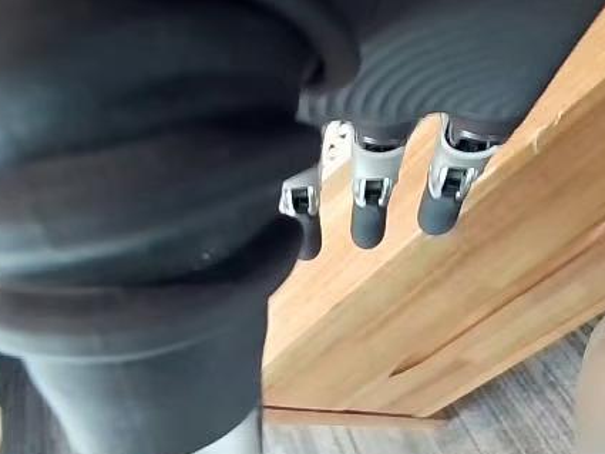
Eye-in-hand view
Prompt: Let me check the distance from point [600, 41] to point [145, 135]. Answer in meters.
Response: 0.198

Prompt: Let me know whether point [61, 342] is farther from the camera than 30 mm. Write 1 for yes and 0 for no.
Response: 1

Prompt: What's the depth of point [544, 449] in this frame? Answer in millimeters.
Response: 493

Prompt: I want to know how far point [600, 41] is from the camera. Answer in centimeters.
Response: 17.7

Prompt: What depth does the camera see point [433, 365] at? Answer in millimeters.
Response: 390

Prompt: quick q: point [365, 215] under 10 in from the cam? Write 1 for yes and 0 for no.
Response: 1

